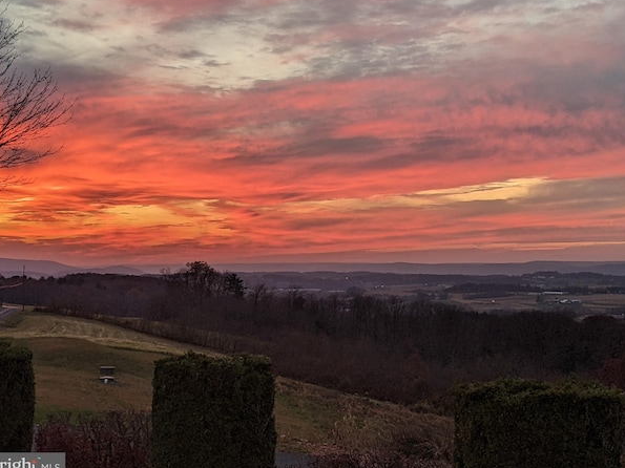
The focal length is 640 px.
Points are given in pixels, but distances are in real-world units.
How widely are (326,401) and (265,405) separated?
115 feet

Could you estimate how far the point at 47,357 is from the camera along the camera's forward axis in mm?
40947

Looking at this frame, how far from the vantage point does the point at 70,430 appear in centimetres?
1144

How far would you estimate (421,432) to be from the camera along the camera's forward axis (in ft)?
90.3

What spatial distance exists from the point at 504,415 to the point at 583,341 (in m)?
68.4

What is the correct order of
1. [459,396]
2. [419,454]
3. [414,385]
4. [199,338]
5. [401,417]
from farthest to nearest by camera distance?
1. [199,338]
2. [414,385]
3. [401,417]
4. [419,454]
5. [459,396]

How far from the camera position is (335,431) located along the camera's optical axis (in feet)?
94.4

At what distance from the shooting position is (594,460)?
643 centimetres

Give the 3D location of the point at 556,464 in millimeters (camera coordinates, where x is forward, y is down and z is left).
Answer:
(6450, 2317, -2449)

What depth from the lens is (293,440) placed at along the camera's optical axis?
25.6 meters

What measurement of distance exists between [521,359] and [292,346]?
82.6 feet

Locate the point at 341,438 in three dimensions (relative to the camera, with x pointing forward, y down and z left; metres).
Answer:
(27.84, 8.84, -1.27)

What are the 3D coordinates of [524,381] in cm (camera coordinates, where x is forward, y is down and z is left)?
(709, 163, -235)

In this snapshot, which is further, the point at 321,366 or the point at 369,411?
the point at 321,366

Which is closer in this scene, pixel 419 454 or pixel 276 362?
pixel 419 454

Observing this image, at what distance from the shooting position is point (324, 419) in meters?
35.4

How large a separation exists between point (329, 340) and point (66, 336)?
37044 millimetres

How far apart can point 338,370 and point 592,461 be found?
51.7 meters

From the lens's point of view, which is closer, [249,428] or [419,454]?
[249,428]

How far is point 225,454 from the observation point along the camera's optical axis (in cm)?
771

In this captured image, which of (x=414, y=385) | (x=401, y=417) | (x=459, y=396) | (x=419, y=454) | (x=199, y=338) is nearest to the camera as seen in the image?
(x=459, y=396)

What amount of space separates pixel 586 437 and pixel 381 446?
45.8 ft

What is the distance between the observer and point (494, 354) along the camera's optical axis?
75.2 metres
